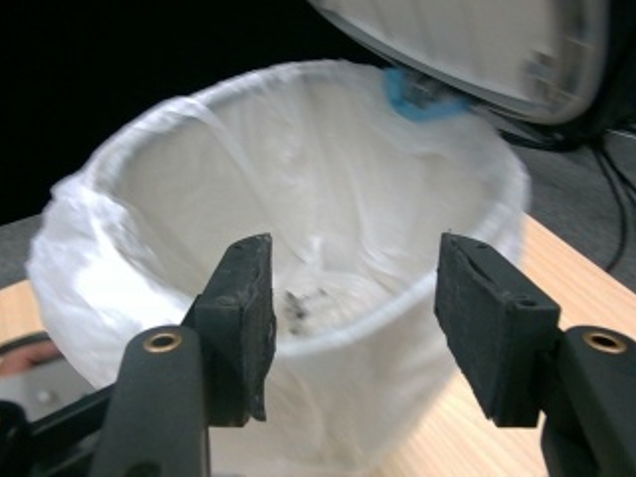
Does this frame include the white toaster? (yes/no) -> No
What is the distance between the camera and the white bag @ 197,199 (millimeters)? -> 305mm
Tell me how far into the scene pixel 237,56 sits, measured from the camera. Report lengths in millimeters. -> 1051mm
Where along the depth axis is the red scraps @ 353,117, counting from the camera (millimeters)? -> This photo doesn't show any red scraps.
